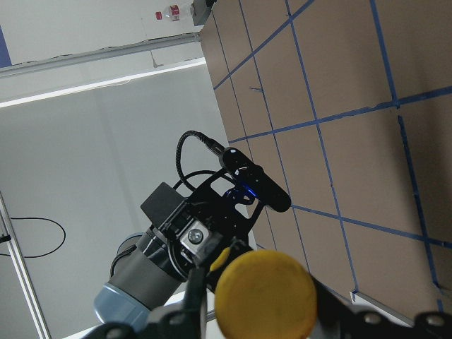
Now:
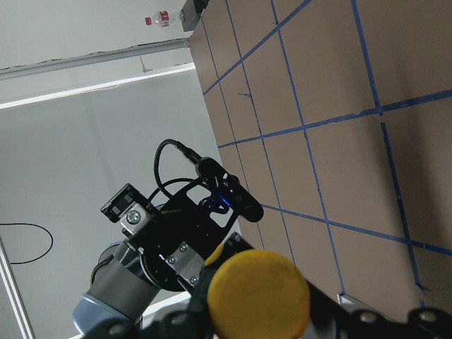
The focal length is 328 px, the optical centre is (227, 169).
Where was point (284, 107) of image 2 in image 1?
[297, 101]
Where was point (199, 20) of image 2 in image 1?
[210, 14]
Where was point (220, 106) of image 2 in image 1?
[231, 101]
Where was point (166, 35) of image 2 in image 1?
[176, 30]
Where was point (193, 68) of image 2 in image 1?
[203, 63]
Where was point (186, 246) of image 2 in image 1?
moved
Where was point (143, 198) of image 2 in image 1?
moved
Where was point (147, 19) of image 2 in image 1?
[157, 13]
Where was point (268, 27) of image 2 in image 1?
[280, 19]
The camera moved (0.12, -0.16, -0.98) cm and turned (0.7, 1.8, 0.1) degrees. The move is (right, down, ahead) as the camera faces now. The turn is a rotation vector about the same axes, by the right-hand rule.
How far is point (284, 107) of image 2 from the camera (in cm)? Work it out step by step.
In image 1: (297, 101)
Lens distortion: small
Corrected for the turn = (297, 101) rotated by (-0.7, -1.8, -0.1) degrees = (286, 105)
Shift in x = 286 - 284 = 2 px, too small to triangulate
Depth ≈ 83.7 cm
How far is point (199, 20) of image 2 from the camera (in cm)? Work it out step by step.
In image 1: (210, 14)
Lens distortion: small
Corrected for the turn = (210, 14) rotated by (-0.7, -1.8, -0.1) degrees = (200, 19)
Shift in x = 200 - 199 = 1 px, too small to triangulate
Depth ≈ 124.3 cm
